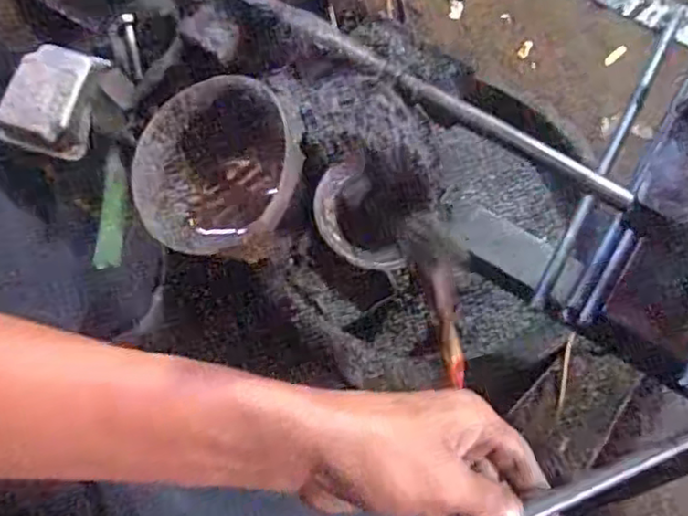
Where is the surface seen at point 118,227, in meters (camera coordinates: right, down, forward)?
(-0.176, -0.024, 0.531)

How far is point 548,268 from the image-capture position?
466 millimetres

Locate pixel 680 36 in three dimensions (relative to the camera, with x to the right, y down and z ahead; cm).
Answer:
(29.4, -19.4, 52.1)

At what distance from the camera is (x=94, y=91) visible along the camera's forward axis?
0.515 m

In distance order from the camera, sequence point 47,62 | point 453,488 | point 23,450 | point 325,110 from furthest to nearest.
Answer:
point 47,62 → point 325,110 → point 23,450 → point 453,488

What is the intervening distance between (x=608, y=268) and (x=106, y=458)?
1.136 feet

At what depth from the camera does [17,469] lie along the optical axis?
1.098 feet

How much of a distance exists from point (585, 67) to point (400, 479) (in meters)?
1.175

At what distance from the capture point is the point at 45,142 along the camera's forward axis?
52.7 centimetres

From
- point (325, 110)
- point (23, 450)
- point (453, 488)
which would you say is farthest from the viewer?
point (325, 110)

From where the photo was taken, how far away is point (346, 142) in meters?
0.442

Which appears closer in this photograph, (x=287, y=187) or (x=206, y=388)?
(x=206, y=388)

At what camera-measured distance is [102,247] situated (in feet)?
1.727

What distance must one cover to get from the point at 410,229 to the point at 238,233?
12.4 cm

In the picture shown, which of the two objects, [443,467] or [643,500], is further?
[643,500]

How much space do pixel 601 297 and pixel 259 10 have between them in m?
0.324

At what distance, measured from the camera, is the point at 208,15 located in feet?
1.583

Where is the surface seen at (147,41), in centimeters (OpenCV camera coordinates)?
(-15.1, -17.0, 51.8)

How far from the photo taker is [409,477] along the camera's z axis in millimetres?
283

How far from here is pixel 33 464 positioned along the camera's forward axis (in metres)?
0.332

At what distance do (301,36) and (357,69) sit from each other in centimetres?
4.7

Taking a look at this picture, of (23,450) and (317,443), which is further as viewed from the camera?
(23,450)
